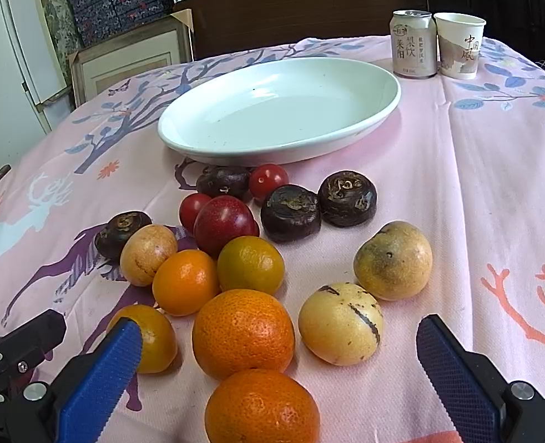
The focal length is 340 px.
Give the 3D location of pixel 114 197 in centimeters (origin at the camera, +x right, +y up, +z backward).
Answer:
(-15.8, 2.4, -31.7)

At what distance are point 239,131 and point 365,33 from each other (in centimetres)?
97.5

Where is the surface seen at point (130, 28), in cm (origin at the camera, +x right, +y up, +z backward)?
(-65.2, 87.7, -127.8)

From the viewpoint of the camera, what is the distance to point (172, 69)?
2.109ft

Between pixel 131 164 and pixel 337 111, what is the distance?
23.7 centimetres

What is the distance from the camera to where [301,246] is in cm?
22.2

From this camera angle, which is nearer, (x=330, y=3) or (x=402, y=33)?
(x=402, y=33)

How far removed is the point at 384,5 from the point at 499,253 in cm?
113.5

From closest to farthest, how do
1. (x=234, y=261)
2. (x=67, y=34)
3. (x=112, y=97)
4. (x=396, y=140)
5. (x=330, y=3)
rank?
(x=234, y=261) → (x=396, y=140) → (x=112, y=97) → (x=330, y=3) → (x=67, y=34)

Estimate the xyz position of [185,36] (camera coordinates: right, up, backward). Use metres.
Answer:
(-0.335, 0.704, -1.143)

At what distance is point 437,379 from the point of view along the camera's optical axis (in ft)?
0.29

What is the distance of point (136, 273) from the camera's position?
19.8 centimetres

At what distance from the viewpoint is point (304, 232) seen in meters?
0.22

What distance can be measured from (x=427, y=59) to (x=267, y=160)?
298mm

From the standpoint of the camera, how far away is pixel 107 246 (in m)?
0.23

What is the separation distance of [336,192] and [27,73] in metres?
1.57

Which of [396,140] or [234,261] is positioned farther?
[396,140]

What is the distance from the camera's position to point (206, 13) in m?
1.12

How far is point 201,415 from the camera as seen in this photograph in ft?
0.48

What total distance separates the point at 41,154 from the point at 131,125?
170mm

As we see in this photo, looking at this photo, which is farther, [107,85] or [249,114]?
[107,85]

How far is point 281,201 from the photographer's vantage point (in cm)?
22.5

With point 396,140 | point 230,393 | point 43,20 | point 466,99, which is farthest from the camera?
point 43,20
